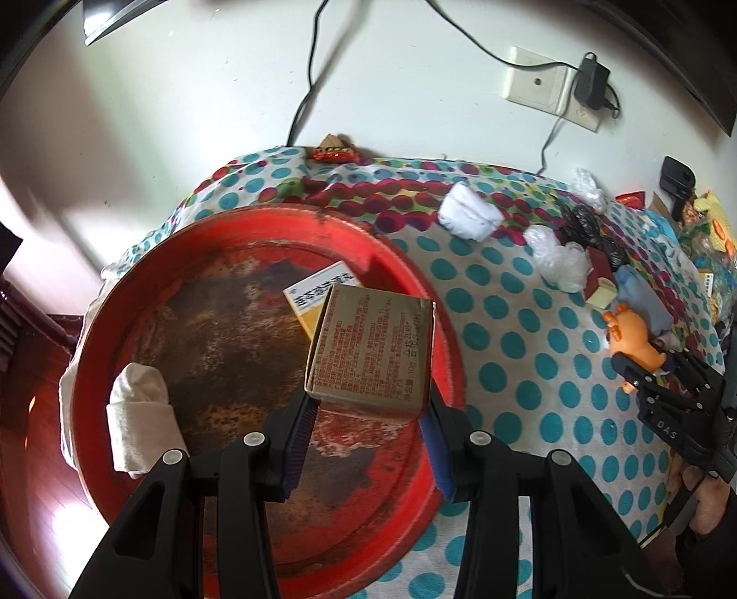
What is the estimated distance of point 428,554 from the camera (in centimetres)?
13.3

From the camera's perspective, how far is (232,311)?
0.230 m

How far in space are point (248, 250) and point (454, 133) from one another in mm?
318

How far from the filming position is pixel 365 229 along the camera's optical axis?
8.83 inches

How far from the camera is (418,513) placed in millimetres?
120

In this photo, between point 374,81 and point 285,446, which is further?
point 374,81

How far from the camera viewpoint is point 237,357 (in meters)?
0.207

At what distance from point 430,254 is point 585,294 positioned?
0.180 metres

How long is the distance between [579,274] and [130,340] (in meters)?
0.445

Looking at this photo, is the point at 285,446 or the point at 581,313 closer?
the point at 285,446

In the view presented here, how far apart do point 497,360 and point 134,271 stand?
0.348m

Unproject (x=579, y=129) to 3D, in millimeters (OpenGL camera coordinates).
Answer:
(328, 285, -275)

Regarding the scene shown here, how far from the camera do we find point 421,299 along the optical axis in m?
0.111

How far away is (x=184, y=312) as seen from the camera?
22.9 cm

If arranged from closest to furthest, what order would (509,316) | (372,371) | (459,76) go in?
(372,371)
(509,316)
(459,76)

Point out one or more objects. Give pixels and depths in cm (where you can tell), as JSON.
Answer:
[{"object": "yellow box", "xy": [318, 295]}, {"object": "round red tray", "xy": [138, 286], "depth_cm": 22.1}, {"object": "tan cardboard box", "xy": [373, 353], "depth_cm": 9.9}, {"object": "rolled white cloth", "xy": [138, 422], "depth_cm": 13.0}]

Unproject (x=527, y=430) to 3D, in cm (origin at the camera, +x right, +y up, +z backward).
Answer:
(12.1, -8.8, -17.7)

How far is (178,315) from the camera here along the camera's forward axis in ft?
0.745
